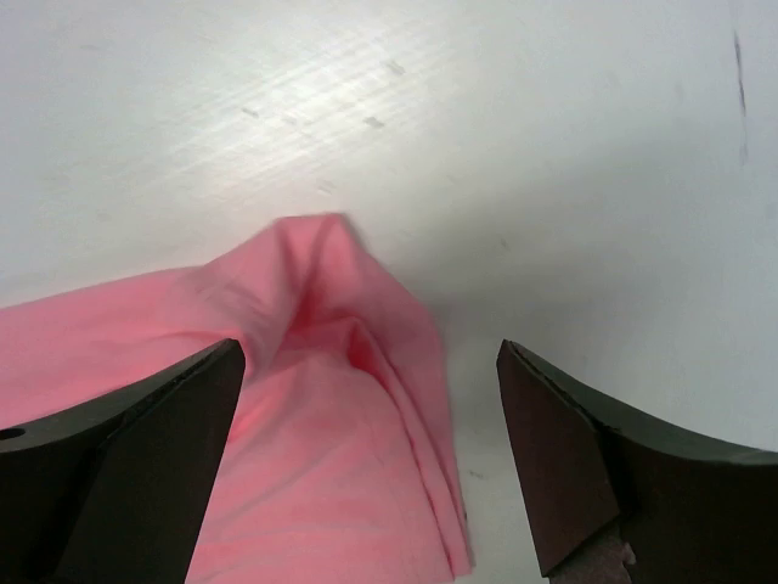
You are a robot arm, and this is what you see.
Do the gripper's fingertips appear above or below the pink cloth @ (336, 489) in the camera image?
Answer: above
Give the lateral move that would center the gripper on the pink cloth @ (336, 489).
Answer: left by 0.8in
